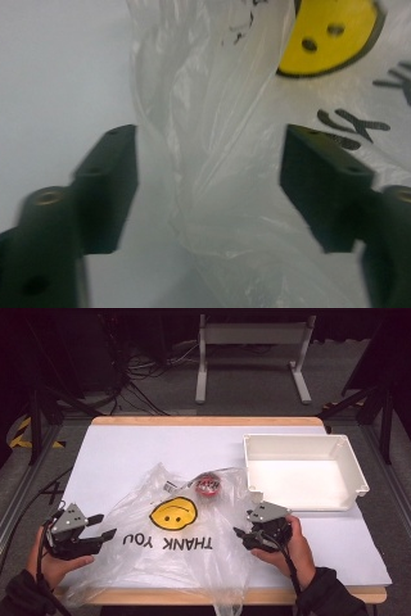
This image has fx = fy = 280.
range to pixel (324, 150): 8.8 cm
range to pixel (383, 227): 6.6 cm
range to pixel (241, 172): 16.9 cm
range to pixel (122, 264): 14.8 cm
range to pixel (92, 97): 20.6 cm
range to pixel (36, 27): 24.9 cm
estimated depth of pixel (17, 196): 16.5 cm
